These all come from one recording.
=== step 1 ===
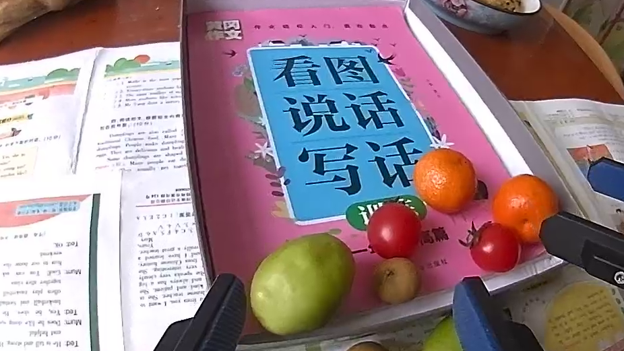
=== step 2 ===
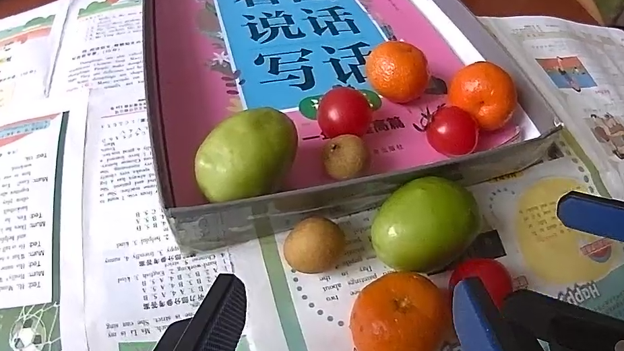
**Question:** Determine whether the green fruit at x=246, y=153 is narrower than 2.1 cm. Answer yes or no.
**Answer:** no

